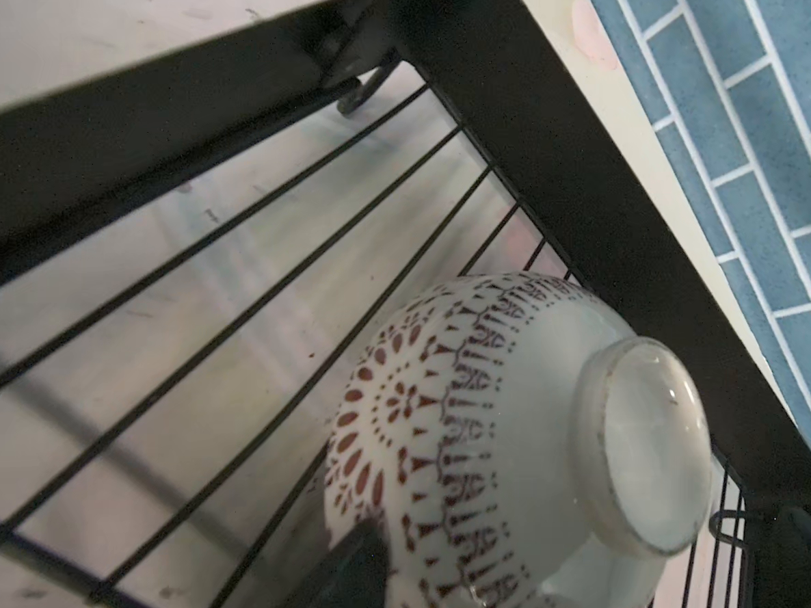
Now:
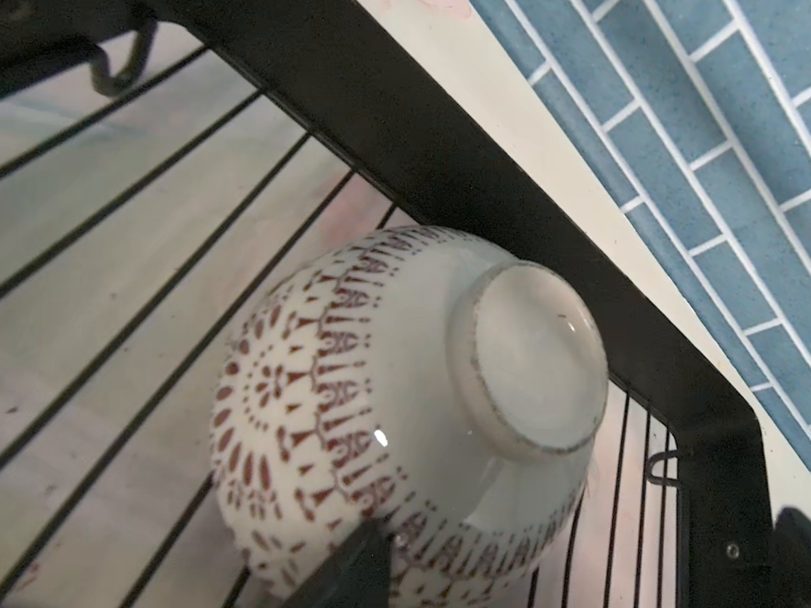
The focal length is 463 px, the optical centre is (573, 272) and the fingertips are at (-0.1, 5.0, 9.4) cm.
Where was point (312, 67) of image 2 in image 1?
[508, 114]
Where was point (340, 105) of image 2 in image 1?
[521, 148]
